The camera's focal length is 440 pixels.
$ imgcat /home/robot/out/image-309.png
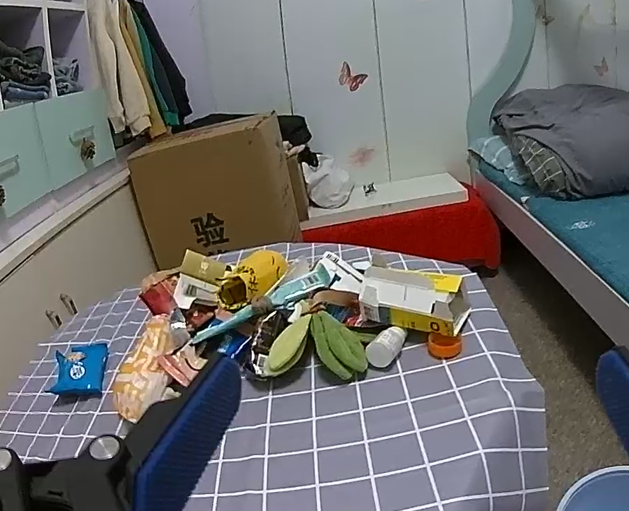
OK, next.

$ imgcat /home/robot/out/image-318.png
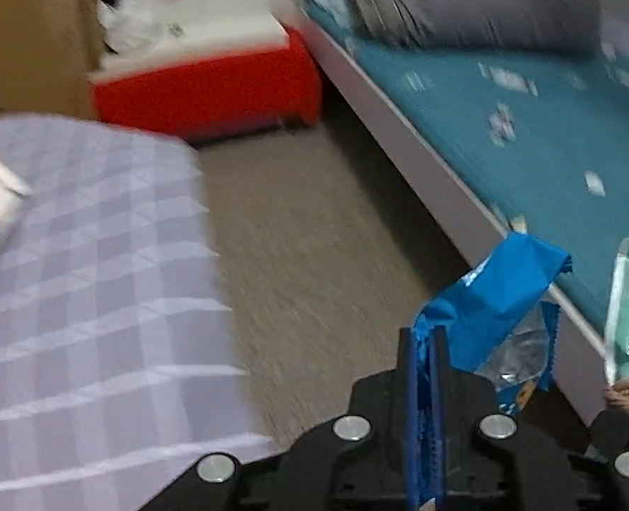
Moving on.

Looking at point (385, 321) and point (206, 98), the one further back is point (206, 98).
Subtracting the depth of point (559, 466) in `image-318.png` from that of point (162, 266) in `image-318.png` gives 0.15 meters.
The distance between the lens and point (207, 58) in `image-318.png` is 1.31 meters.
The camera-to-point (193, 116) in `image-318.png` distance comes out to 1.42 meters.
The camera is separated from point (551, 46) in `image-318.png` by 1.15 meters.
